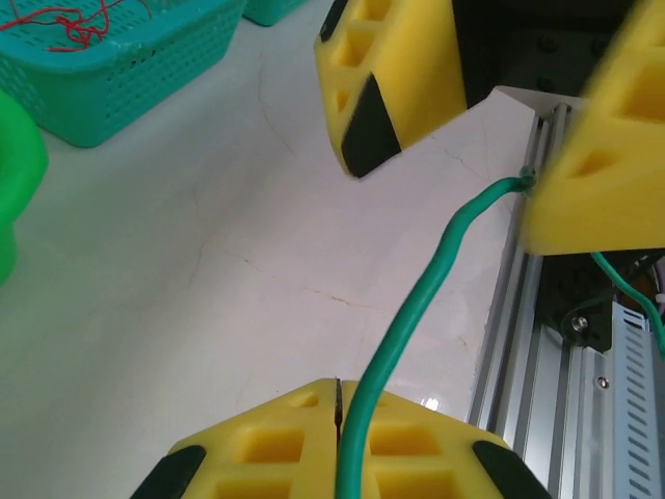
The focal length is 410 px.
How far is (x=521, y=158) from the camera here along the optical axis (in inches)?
19.33

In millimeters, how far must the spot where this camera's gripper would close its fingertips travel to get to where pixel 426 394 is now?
219

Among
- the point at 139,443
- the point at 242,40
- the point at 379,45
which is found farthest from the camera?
the point at 242,40

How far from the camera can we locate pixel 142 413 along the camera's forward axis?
234 millimetres

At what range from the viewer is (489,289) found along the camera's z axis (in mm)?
362

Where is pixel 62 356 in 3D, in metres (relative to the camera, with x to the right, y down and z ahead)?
(-0.158, 0.063, 0.237)

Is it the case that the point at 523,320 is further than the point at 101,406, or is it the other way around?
the point at 523,320

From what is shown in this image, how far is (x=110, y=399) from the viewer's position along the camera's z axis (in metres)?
0.232

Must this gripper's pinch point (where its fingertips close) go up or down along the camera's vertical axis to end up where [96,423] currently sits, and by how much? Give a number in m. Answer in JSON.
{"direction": "down", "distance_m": 0.062}

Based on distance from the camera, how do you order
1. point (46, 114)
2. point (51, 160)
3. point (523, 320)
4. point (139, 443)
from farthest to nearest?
1. point (523, 320)
2. point (51, 160)
3. point (46, 114)
4. point (139, 443)

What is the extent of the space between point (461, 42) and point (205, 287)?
226mm

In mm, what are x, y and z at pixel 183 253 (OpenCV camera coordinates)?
(-108, 3, 296)

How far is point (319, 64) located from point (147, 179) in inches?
9.91

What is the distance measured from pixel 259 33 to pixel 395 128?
0.432m

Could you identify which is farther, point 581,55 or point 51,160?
point 51,160

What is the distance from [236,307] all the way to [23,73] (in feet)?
0.625

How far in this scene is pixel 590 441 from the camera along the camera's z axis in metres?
0.306

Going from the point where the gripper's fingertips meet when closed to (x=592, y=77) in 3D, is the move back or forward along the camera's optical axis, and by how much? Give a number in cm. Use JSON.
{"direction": "forward", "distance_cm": 3.1}

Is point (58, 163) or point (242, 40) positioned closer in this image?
point (58, 163)

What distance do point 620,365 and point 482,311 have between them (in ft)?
0.444

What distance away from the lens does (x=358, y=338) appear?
0.981ft

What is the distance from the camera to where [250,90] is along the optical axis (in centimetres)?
41.5

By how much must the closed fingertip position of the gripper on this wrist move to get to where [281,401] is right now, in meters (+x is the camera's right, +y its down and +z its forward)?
(-0.012, -0.005, -0.013)

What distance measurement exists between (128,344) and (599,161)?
0.261 metres

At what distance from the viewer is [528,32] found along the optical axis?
0.420ft

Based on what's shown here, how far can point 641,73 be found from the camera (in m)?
0.068

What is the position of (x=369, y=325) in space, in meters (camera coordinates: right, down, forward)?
(0.027, 0.058, 0.308)
